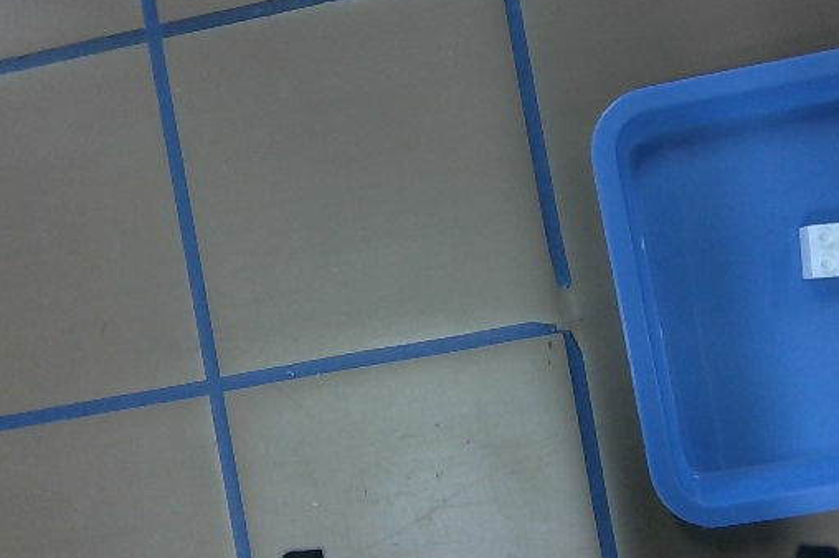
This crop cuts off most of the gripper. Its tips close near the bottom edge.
The remaining forward travel before the fingers are even with the block at (x=833, y=246) is 31 cm.
The planar move that aligns the end effector with the block at (x=833, y=246) is 19 cm to the right and 5 cm up.
